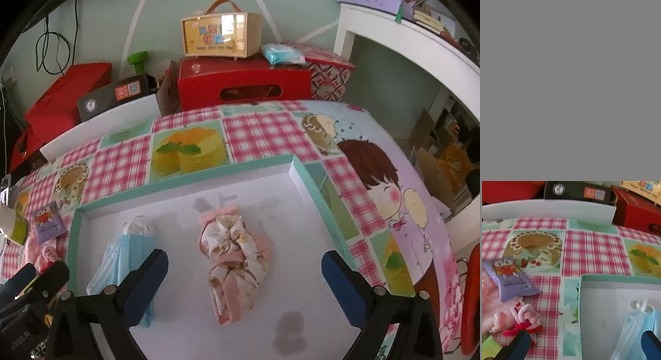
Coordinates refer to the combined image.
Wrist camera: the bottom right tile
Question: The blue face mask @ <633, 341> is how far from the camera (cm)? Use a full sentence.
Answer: The depth of the blue face mask @ <633, 341> is 13.6 cm.

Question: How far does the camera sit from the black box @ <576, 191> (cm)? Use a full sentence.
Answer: The range from the camera to the black box @ <576, 191> is 32.6 cm.

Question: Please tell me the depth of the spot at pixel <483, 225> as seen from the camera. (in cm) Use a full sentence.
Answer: The depth of the spot at pixel <483, 225> is 30.1 cm.

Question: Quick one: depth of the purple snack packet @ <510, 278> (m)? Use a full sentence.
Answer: The distance between the lens and the purple snack packet @ <510, 278> is 0.184 m.

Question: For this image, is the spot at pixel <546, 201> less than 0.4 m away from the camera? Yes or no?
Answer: yes

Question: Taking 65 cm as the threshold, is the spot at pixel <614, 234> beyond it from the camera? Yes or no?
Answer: no

